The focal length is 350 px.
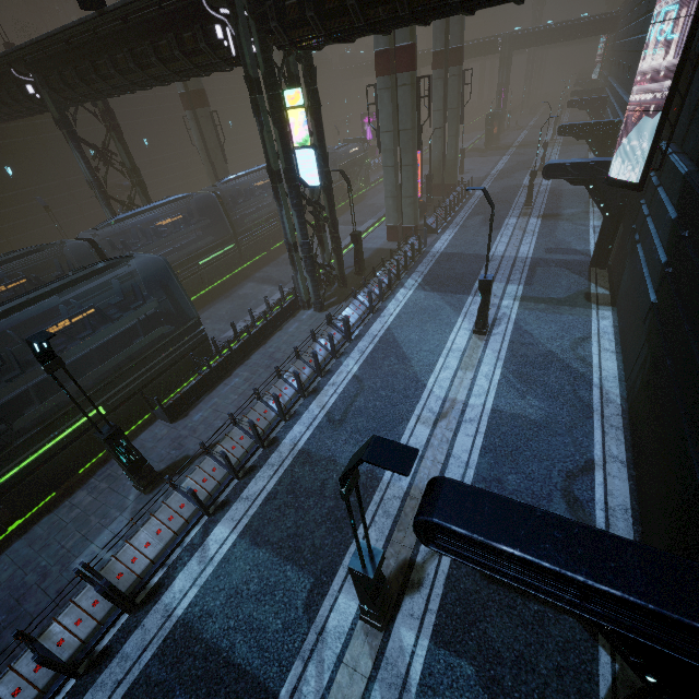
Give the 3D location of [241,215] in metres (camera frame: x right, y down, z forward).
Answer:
(-8.10, -10.08, 26.33)

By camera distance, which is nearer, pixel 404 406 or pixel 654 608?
pixel 654 608

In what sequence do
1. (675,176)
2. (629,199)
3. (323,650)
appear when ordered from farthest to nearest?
1. (629,199)
2. (675,176)
3. (323,650)

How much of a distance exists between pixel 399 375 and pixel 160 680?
1008 cm

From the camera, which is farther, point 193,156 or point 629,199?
point 193,156

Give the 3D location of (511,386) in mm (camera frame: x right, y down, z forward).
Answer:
(5547, 1251, 11953)

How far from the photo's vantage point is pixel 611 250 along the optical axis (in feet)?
55.1

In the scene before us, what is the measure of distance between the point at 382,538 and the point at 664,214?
12.0 m

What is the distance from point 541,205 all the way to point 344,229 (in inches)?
613

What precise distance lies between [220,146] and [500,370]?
26.3 m

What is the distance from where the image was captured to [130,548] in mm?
8445

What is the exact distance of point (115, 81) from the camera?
15.1 meters

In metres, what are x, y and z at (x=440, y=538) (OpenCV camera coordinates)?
(1.05, 2.18, 4.01)

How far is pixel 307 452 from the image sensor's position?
10.8 meters

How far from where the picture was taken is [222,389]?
13852 millimetres

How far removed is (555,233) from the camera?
2175cm

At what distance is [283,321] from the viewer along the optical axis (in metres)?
17.3

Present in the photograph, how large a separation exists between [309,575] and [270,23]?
1547cm

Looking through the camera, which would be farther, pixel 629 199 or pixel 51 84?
pixel 51 84

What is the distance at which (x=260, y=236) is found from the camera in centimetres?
2578

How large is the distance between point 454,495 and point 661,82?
16.6 metres

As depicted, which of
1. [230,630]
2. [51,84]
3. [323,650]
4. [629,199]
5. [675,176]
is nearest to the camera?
[323,650]

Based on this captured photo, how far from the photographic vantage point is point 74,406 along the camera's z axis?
10.8 m
